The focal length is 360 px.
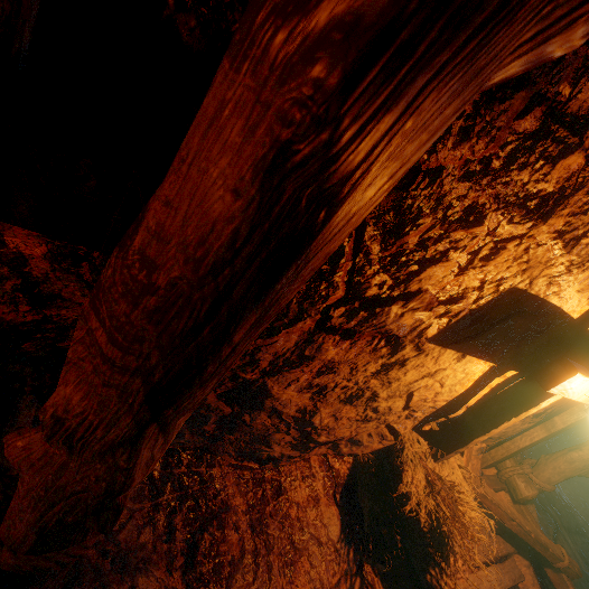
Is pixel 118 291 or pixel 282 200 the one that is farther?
pixel 118 291

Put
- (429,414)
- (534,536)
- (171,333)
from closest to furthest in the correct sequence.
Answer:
(171,333) < (429,414) < (534,536)

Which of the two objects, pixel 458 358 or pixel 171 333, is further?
pixel 458 358

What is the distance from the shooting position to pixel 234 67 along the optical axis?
535 millimetres

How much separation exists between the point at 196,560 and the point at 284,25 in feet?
11.0

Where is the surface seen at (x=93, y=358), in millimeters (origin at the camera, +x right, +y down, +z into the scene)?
(-490, 159, 864)

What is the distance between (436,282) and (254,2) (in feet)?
5.68

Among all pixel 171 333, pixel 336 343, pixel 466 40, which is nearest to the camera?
pixel 466 40

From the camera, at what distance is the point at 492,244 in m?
1.89

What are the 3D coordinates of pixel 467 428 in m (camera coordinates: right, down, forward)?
(1.86, 1.44, 3.78)

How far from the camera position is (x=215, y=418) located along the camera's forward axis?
2.80 metres

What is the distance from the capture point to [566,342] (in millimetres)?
3443

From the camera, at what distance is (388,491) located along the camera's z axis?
3707mm

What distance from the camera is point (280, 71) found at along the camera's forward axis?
0.47m

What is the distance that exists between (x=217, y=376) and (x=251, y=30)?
2.36 feet

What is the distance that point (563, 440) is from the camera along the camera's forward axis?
7.59m

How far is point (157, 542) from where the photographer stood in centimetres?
265

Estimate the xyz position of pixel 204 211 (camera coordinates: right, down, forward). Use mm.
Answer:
(-148, -136, 597)

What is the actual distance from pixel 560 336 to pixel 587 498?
8.25 meters

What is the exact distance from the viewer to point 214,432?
300cm

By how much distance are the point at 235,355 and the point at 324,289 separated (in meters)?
0.93

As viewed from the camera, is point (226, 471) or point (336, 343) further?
point (226, 471)

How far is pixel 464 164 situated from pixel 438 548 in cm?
364
